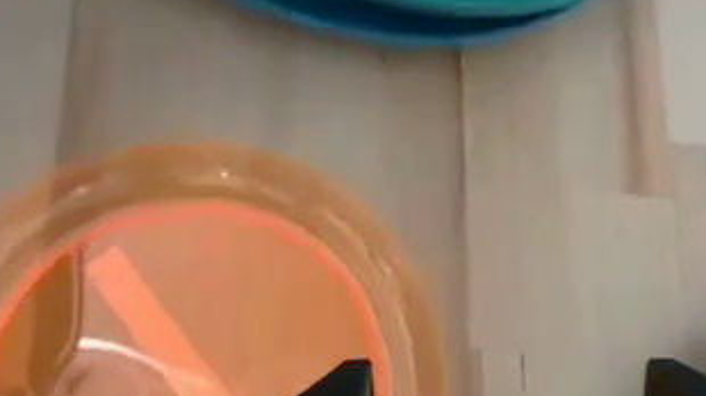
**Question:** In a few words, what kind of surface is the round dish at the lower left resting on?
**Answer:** A pale wood-look surface

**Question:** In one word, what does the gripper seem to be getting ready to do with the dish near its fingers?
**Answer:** Grasping

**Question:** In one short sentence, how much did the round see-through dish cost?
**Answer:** The photo can't tell us its price.

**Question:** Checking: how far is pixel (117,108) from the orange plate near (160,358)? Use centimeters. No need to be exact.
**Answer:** about 8 cm

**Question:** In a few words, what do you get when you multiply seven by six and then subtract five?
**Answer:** Thirty-seven

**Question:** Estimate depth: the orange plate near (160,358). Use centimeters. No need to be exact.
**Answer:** about 24 cm

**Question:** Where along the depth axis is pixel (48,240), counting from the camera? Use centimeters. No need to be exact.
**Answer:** about 24 cm

